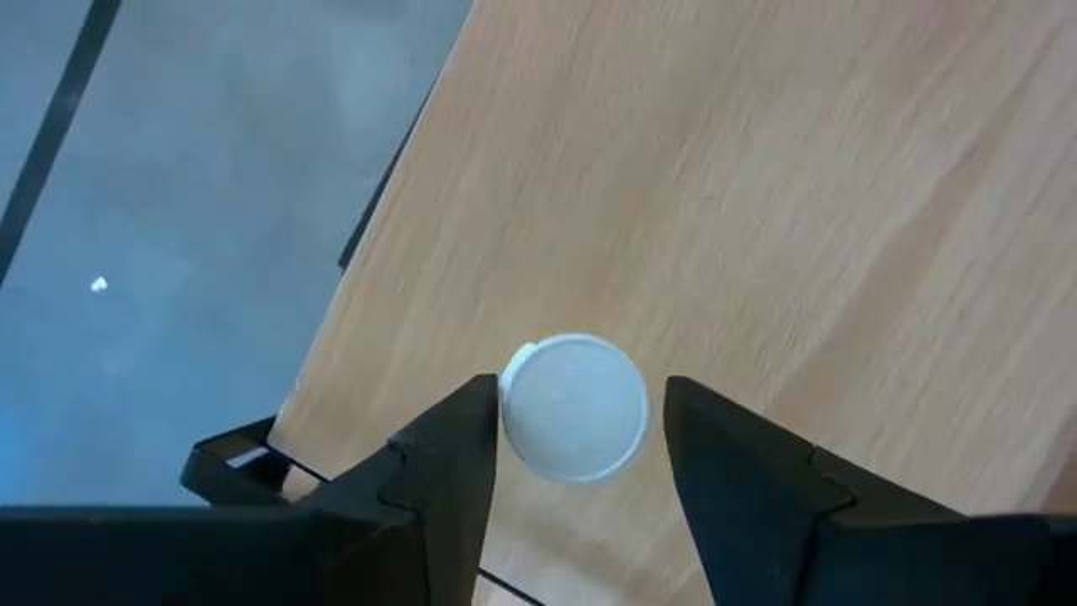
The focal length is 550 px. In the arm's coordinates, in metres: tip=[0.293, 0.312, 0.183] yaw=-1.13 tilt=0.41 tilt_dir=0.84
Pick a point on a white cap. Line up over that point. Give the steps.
White cap: pixel (574, 388)
Where the gripper would land: (592, 402)
Error right in the picture ≈ -0.002 m
Error up in the picture ≈ 0.004 m
Picture right, in the arm's axes = (cos(yaw), sin(yaw)) = (cos(-1.13), sin(-1.13)) = (0.427, -0.904)
Picture up, in the arm's axes = (-sin(yaw), cos(yaw)) = (0.904, 0.427)
Move = error right * picture right + error up * picture up = -0.002 * (0.427, -0.904) + 0.004 * (0.904, 0.427) = (0.003, 0.004) m
Target = tip + move = (0.293, 0.312) + (0.003, 0.004) = (0.296, 0.316) m
Length of the move = sqrt(0.003^2 + 0.004^2) = 0.005 m
Lined up already (within 0.02 m)? 0.005 < 0.02, so yes
